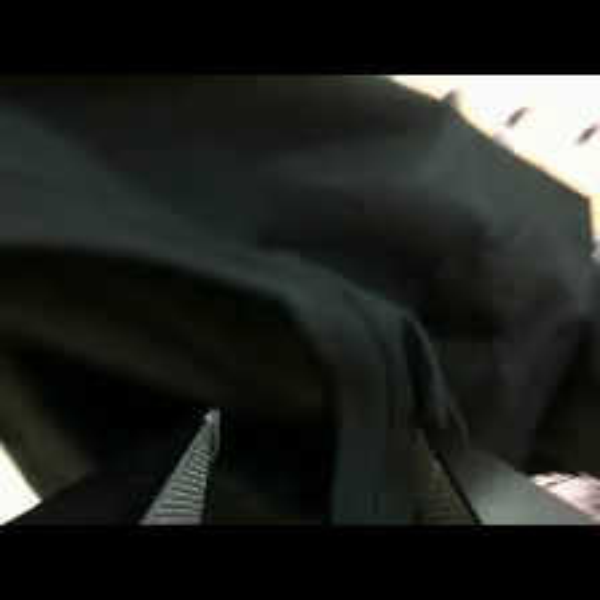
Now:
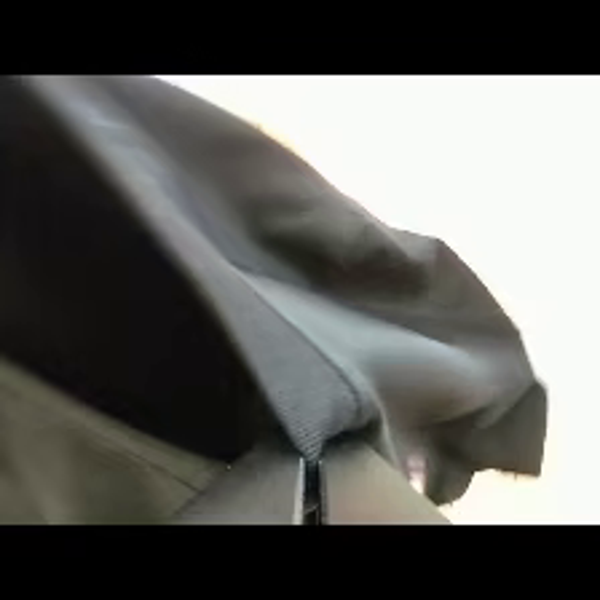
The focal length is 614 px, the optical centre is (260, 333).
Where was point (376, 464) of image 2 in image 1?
on the gripper
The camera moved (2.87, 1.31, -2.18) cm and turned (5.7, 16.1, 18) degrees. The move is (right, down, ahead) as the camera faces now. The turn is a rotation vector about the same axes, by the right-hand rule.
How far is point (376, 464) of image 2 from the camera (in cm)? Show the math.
Same point in image 1: it moves with the camera, so can't triangulate
Estimated depth ~ 13.0 cm
